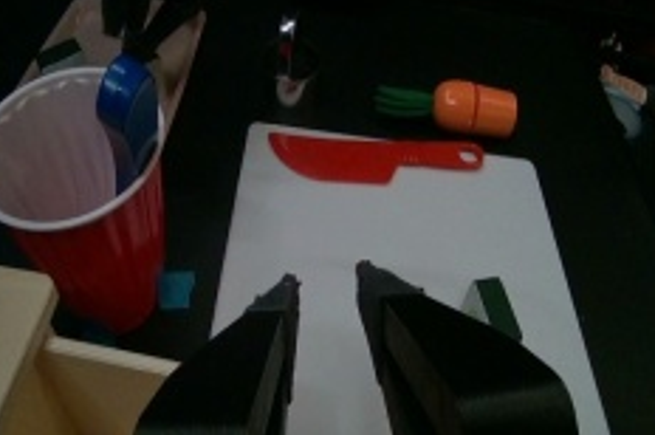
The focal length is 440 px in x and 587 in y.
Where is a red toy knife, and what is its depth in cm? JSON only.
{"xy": [354, 153], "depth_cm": 37.6}
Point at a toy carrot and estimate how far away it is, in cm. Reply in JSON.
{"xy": [444, 105], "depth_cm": 39.1}
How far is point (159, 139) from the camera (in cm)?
23.0
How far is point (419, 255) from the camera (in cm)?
33.0
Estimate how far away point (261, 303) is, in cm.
11.8
